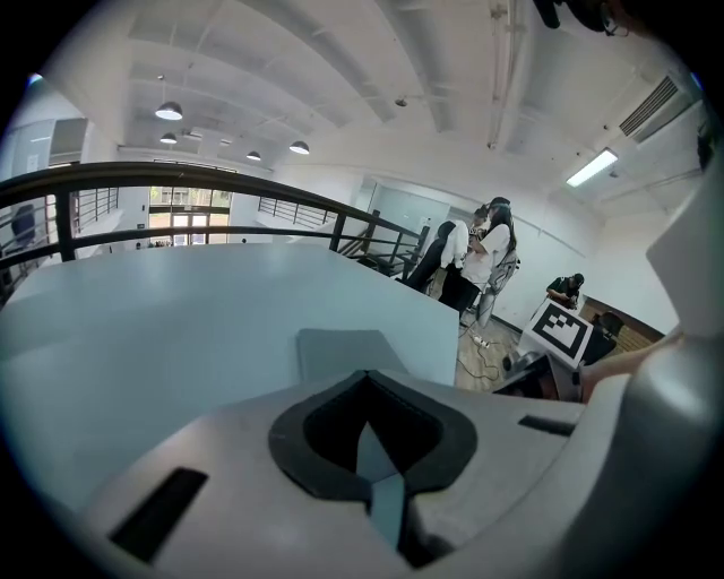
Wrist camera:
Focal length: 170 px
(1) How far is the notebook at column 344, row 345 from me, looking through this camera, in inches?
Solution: around 10.4 in
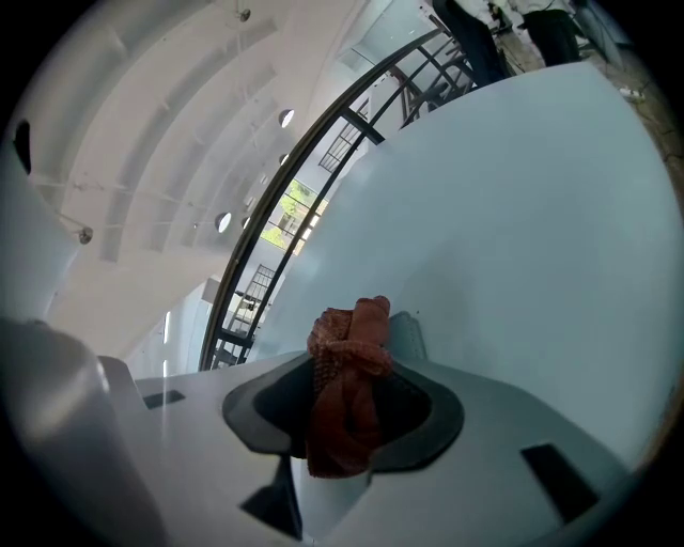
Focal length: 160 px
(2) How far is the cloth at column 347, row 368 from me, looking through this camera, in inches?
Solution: around 3.1 in
